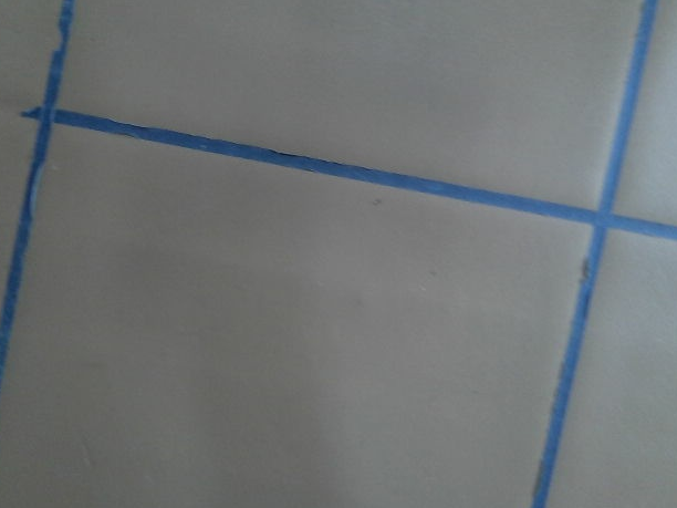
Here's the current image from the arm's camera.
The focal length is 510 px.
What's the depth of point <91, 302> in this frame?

36.7 cm.

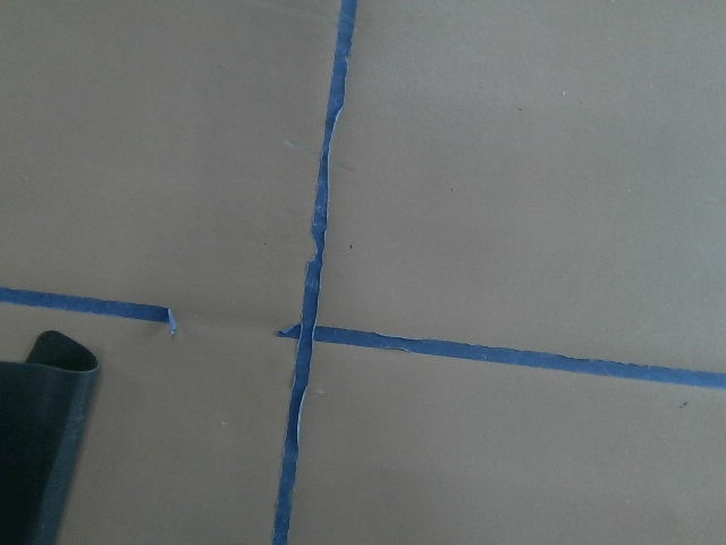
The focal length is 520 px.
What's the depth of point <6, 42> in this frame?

33.4 cm.

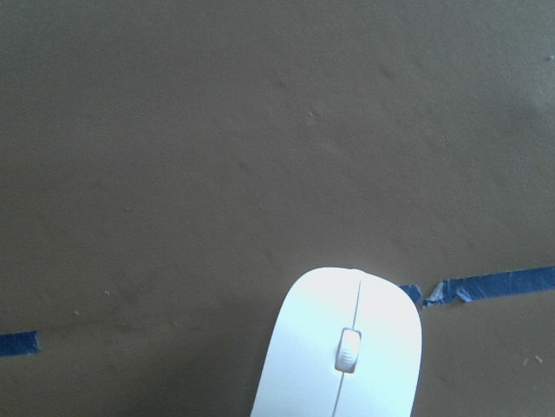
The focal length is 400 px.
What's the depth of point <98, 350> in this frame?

17.6 cm.

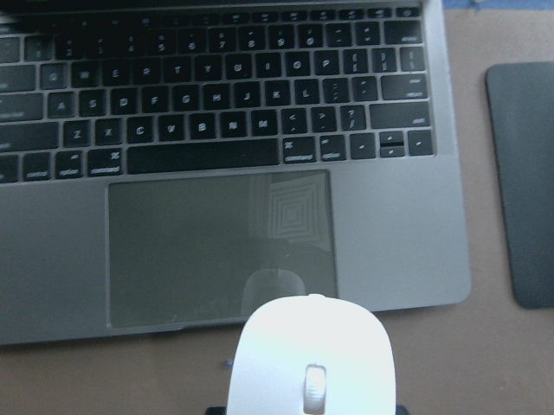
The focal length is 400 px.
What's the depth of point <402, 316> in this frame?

25.6 cm.

